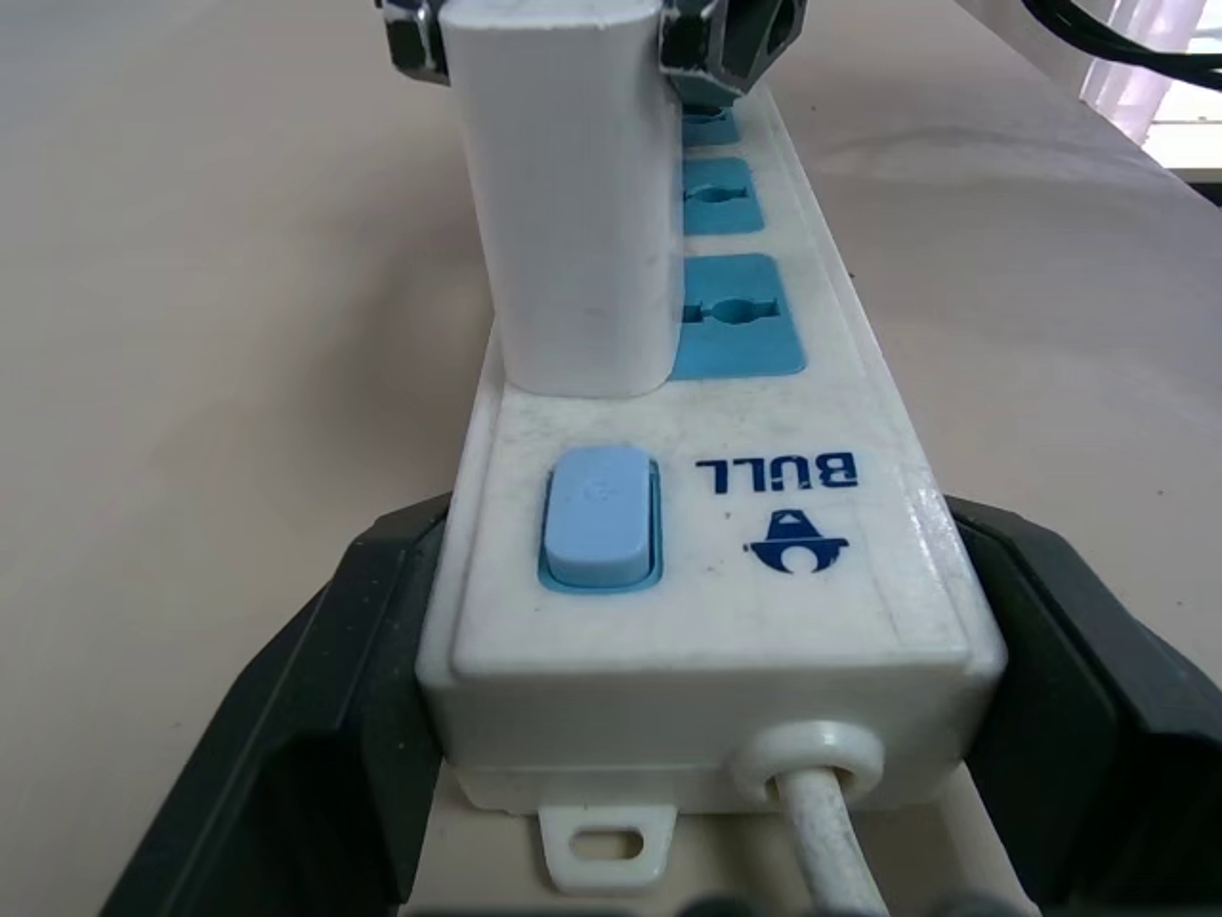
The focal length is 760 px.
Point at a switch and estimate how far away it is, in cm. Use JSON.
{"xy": [600, 497], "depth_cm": 8.0}
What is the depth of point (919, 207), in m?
0.21
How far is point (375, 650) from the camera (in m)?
0.07
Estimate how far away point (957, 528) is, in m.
0.08
